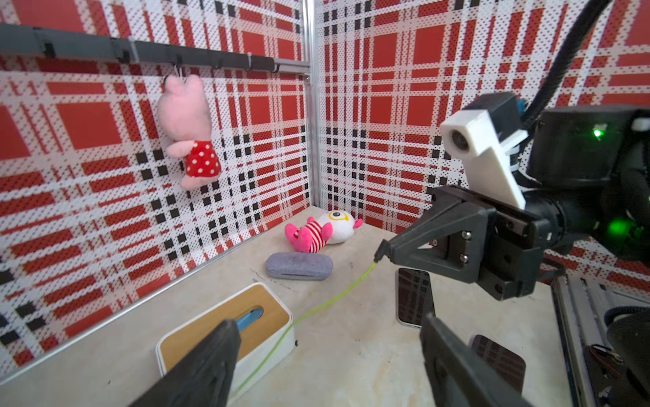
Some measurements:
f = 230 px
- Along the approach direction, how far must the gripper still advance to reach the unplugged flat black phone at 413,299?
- ~27.4cm
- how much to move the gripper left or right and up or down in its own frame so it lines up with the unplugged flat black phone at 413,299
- right 17.6cm and down 29.7cm
